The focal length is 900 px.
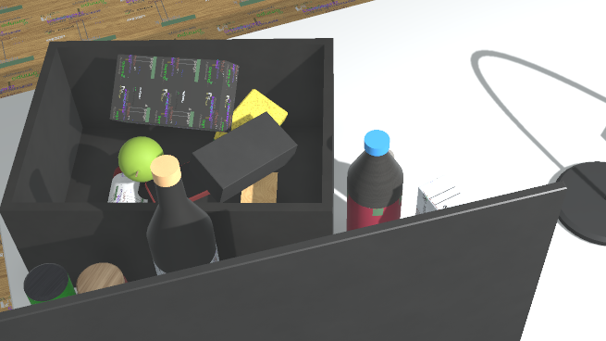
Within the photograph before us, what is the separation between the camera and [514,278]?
30.32 inches

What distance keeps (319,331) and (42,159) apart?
0.589 meters

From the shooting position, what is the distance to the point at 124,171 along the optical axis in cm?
119.0

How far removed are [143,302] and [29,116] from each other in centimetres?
59.6

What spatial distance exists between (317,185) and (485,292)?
0.544 meters

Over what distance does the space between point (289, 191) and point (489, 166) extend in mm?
293

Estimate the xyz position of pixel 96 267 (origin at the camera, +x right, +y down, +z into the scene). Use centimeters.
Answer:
(-25.0, 11.7, 108.7)

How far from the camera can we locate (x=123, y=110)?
3.953ft

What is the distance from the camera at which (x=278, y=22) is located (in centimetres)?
288.9

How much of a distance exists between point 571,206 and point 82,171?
69.9cm

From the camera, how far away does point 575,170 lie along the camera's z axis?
4.197 feet

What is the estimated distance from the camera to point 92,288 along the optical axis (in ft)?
3.504

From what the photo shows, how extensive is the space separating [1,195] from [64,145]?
0.402 feet

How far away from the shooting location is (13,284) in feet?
3.963

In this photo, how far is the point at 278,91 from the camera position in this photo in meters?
1.313

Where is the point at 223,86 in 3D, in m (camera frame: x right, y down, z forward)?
(-0.101, -0.107, 1.148)

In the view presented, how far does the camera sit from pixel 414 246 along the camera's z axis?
692mm

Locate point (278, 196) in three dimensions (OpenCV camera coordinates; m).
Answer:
(-0.034, 0.038, 1.285)
